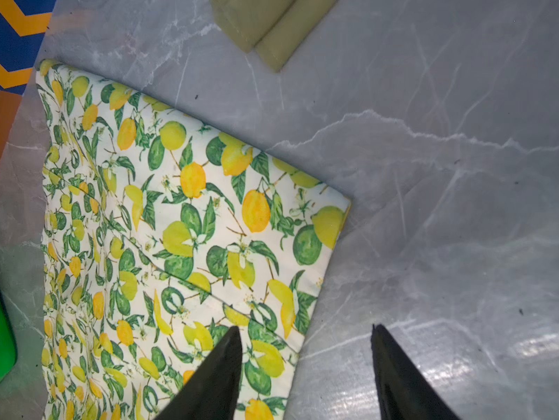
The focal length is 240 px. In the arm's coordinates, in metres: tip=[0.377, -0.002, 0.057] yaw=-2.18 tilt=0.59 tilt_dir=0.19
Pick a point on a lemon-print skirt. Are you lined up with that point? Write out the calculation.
Lemon-print skirt: pixel (189, 237)
Where the gripper would land: (343, 293)
Gap right in the picture: about -0.108 m
Gap up in the picture: about 0.025 m
Picture right, in the arm's axes = (cos(yaw), sin(yaw)) = (cos(-2.18), sin(-2.18)) = (-0.572, -0.820)
Picture up, in the arm's axes = (-sin(yaw), cos(yaw)) = (0.820, -0.572)
Move = gap right * picture right + gap up * picture up = -0.108 * (-0.572, -0.820) + 0.025 * (0.820, -0.572) = (0.082, 0.074) m
Target = tip + move = (0.377, -0.002) + (0.082, 0.074) = (0.459, 0.072) m
Distance to move = sqrt(0.082^2 + 0.074^2) = 0.110 m
Lined up (within 0.02 m)? 0.110 >= 0.02, so no
